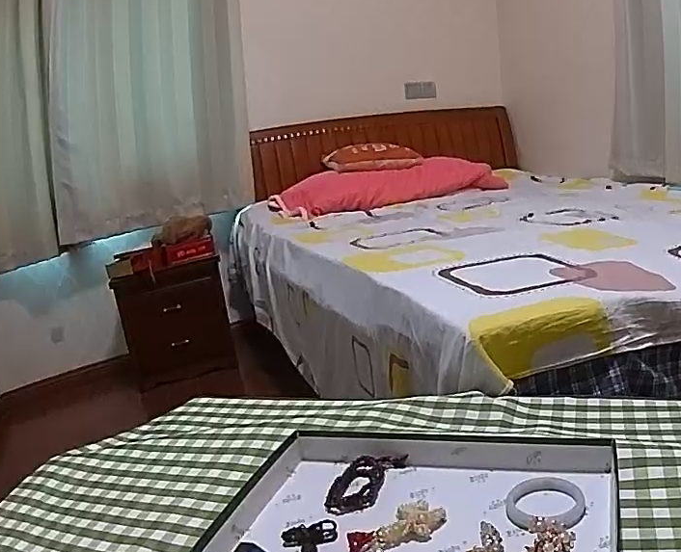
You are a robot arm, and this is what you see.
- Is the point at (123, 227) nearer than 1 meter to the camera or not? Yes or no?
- no
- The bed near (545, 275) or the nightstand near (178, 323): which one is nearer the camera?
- the bed
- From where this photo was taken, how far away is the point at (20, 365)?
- 2.50 meters
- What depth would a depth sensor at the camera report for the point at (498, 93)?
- 3.06 meters
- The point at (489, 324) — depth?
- 0.75 meters
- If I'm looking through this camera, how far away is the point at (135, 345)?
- 2.32 meters
